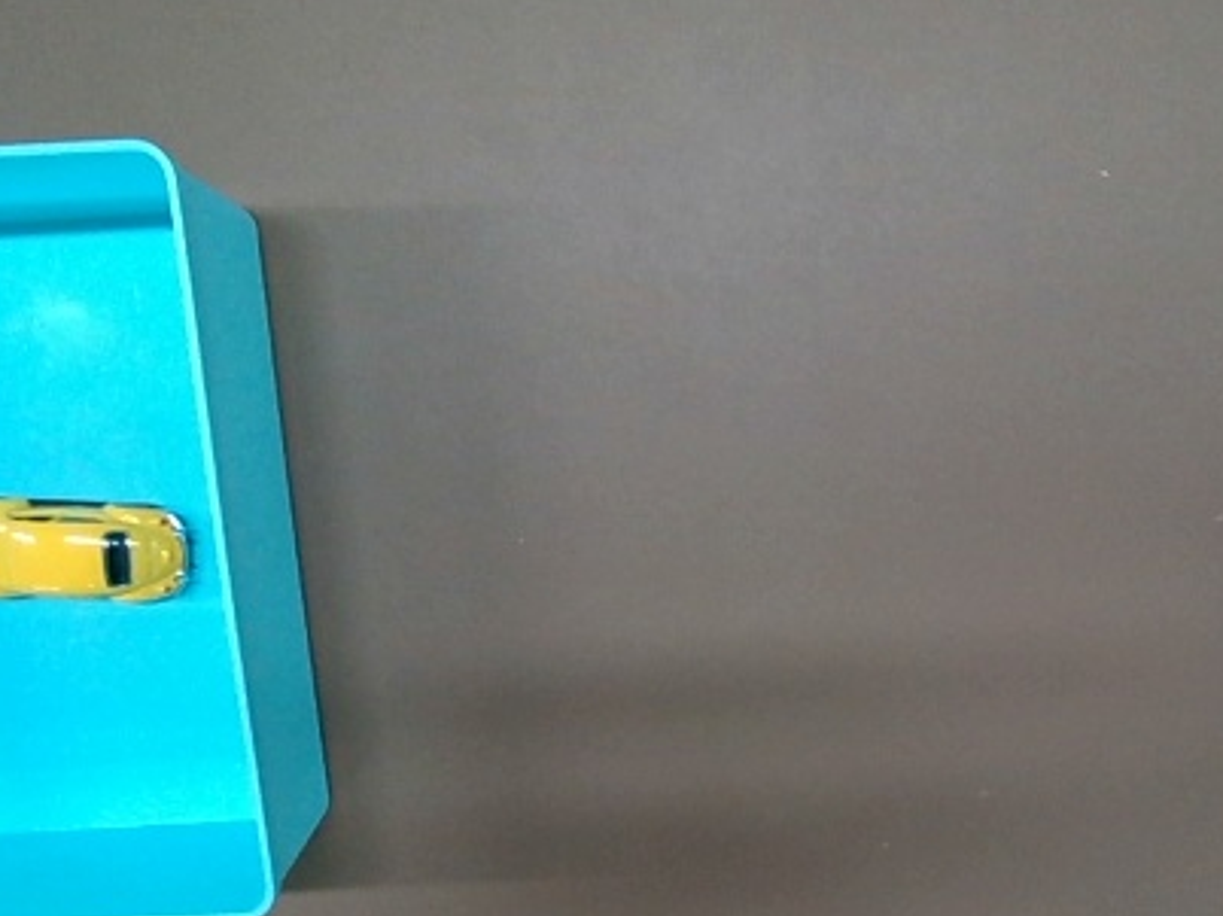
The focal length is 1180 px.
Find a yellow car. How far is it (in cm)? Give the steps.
Pixel: (19, 546)
Opposite edges: (68, 593), (70, 499)
Apparent span = sqrt((70 - 68)**2 + (593 - 499)**2) = 94 px
Actual span ~ 4.5 cm
Distance = focal length * actual span / apparent span = 1180 * 4.5 / 94 = 56.5 cm
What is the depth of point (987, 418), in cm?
57.3
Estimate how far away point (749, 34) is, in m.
0.537
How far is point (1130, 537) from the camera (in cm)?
58.6
